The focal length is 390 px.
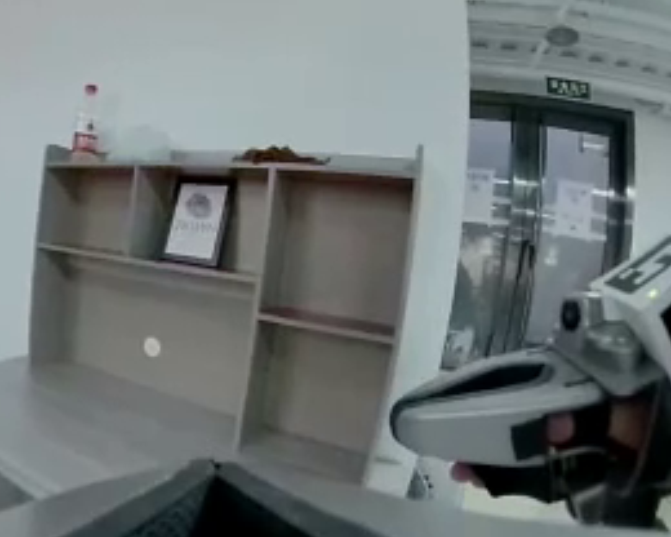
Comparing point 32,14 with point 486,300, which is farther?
point 486,300

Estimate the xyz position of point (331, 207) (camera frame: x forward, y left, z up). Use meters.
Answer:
(0.819, 0.006, 0.125)

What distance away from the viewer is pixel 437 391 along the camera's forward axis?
238 mm

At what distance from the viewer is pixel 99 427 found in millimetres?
641

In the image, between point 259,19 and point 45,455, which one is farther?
point 259,19

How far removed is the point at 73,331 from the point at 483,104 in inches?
141.78

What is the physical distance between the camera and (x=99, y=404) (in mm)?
727

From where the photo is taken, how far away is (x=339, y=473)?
71.5 centimetres

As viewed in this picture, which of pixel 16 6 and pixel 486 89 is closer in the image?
pixel 16 6

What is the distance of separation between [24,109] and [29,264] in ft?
1.751

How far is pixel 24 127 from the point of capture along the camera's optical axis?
0.945 meters

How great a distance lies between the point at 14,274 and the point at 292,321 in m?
0.970

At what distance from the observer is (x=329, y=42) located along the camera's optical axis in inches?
32.26

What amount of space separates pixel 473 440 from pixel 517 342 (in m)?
3.589

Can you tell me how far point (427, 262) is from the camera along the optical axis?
2.627 feet

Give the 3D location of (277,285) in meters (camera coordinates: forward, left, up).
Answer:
(0.807, 0.118, -0.035)

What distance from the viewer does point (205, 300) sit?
86.6cm

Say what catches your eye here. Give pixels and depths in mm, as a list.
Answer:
- desk (65,419): 623 mm
